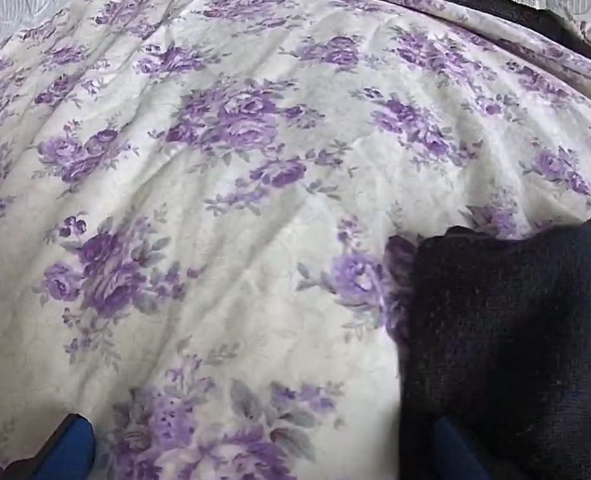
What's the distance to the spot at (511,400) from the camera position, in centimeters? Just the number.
8.8
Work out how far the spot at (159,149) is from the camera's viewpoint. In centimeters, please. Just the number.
17.4
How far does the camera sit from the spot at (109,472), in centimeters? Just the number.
8.0
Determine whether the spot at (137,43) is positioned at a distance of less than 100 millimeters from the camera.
nope
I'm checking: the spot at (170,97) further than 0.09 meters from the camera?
yep
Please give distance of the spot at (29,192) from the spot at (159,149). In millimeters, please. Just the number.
63
